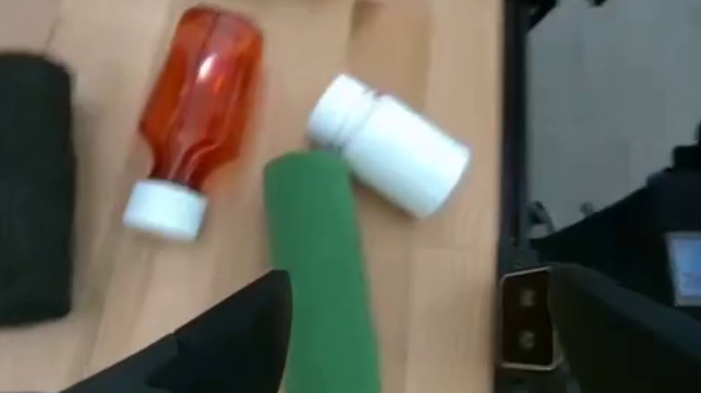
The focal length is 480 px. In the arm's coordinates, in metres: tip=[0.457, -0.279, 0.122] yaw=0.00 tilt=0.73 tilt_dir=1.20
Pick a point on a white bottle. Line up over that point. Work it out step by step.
White bottle: pixel (403, 156)
Going straight down, the gripper lands at: (340, 310)
Error right in the image ≈ 0.024 m
Error up in the image ≈ 0.062 m
Image right, in the arm's axes = (cos(yaw), sin(yaw)) = (cos(0.00), sin(0.00)) = (1.000, 0.000)
Image up, in the arm's axes = (-sin(yaw), cos(yaw)) = (0.000, 1.000)
Move = error right · image right + error up · image up = 0.024 · (1.000, 0.000) + 0.062 · (0.000, 1.000) = (0.024, 0.062) m
Target = tip + move = (0.457, -0.279) + (0.024, 0.062) = (0.481, -0.217) m
Length of the move = √(0.024² + 0.062²) = 0.066 m
Lined up already (within 0.02 m)? 0.066 ≥ 0.02, so no
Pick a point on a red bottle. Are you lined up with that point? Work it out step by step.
Red bottle: pixel (201, 100)
Going straight down, the gripper lands at: (340, 310)
Error right in the image ≈ -0.057 m
Error up in the image ≈ 0.081 m
Image right, in the arm's axes = (cos(yaw), sin(yaw)) = (cos(0.00), sin(0.00)) = (1.000, 0.000)
Image up, in the arm's axes = (-sin(yaw), cos(yaw)) = (0.000, 1.000)
Move = error right · image right + error up · image up = -0.057 · (1.000, 0.000) + 0.081 · (0.000, 1.000) = (-0.057, 0.081) m
Target = tip + move = (0.457, -0.279) + (-0.057, 0.081) = (0.400, -0.198) m
Length of the move = √((-0.057)² + 0.081²) = 0.099 m
Lined up (within 0.02 m)? 0.099 ≥ 0.02, so no
